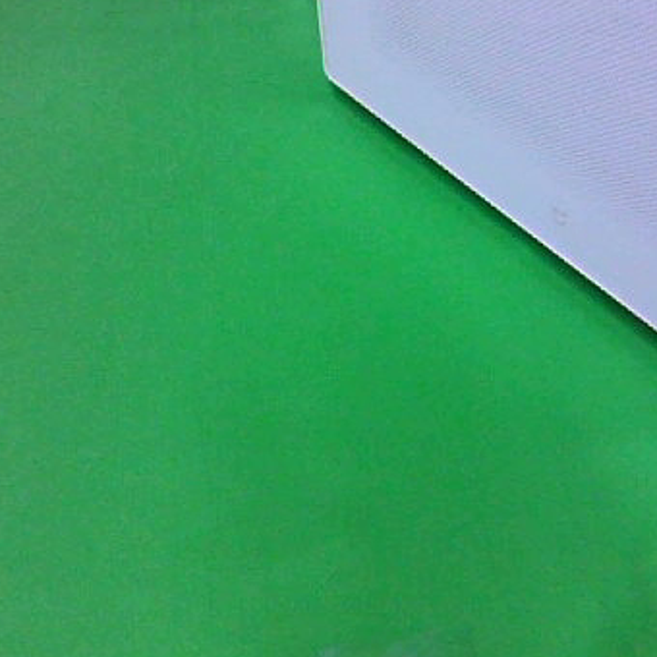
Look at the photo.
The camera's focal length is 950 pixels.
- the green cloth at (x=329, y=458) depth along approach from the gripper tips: 9.0 in
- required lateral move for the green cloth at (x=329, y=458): left
